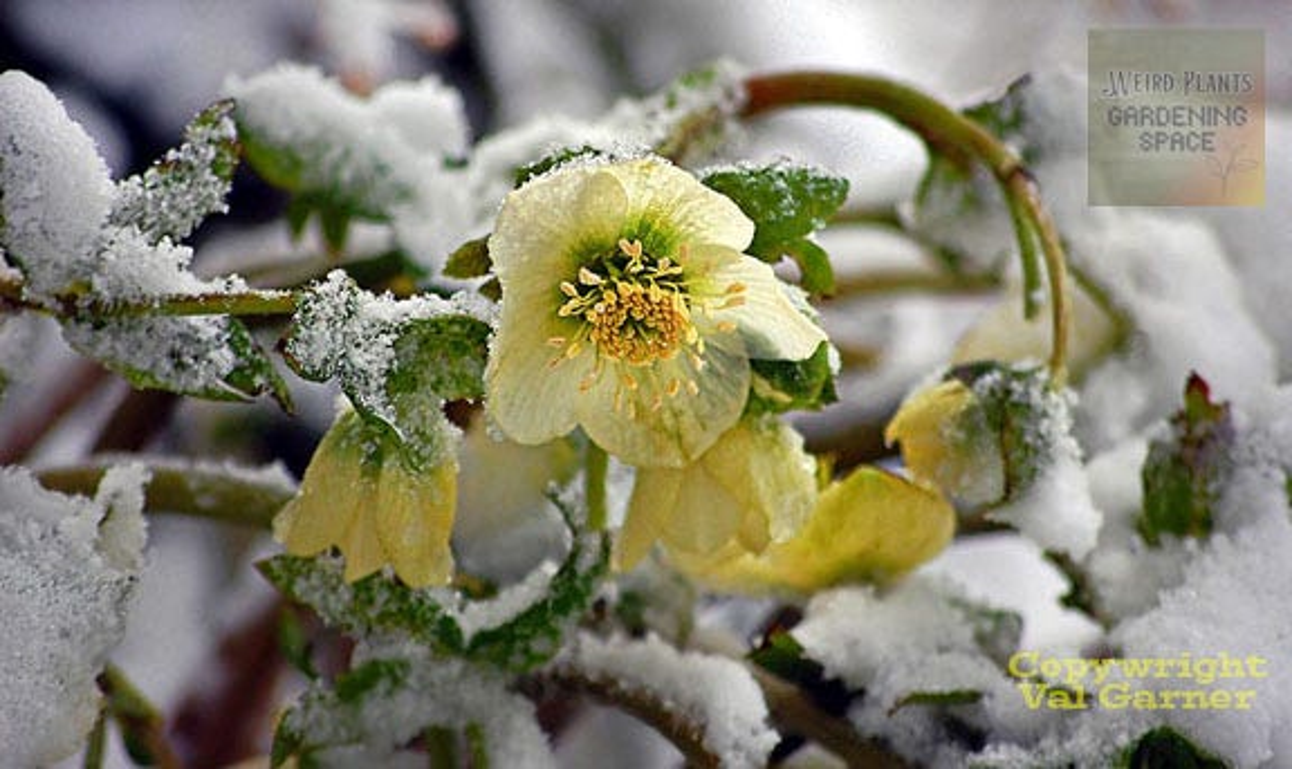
Ignore everything else; how wide is the yellow stamen cluster, in centimeters?
3.1 centimetres
Jaw opening for the drooping yellow flower at pixel (631, 310), in centimeters?
5.1 centimetres
distance camera the drooping yellow flower at pixel (631, 310)
[centimeters]
40.1 centimetres
How far do you reckon the snow-covered leaf at pixel (454, 615) is from the drooping yellow flower at pixel (631, 310), in centimeters?
6.3 centimetres
